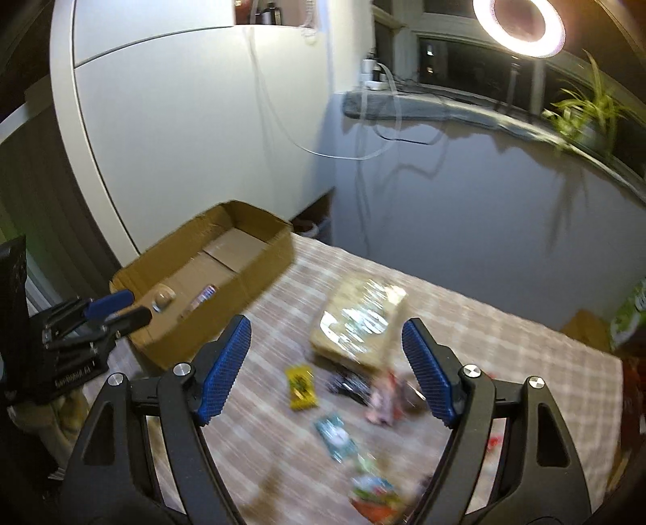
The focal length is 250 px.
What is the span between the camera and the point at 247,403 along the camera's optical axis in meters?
0.216

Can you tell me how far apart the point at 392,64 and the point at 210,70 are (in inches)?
42.15

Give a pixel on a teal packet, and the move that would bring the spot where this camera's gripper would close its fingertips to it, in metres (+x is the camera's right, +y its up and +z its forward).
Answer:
(336, 437), offset (0.010, -0.134, 0.056)

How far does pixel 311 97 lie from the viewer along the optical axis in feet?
1.841

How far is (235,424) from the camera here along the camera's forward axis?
19.6 centimetres

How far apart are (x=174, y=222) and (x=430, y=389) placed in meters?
0.462

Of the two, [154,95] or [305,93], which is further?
[305,93]

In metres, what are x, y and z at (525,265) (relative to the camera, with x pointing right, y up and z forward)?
(0.590, -0.032, 0.554)

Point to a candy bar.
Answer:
(204,297)

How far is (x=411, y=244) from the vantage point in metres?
0.781

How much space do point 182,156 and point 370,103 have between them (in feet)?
1.599

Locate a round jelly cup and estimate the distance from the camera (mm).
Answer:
[162, 301], 301 mm

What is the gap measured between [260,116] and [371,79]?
0.463 m

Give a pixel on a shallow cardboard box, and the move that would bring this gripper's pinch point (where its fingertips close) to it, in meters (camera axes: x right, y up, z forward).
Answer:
(265, 259), offset (-0.075, 0.032, 0.180)

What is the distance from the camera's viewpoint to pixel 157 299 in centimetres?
29.9

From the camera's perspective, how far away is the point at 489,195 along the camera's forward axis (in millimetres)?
532

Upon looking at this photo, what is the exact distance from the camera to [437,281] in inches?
31.40

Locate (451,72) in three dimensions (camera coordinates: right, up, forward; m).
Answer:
(0.658, 0.942, 0.899)

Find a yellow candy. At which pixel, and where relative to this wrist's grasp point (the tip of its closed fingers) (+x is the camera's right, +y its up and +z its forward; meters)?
(300, 385), offset (-0.025, -0.095, 0.097)

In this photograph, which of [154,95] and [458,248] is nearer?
[154,95]

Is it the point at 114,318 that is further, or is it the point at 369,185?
the point at 369,185

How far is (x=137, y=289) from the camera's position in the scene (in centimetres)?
31.2
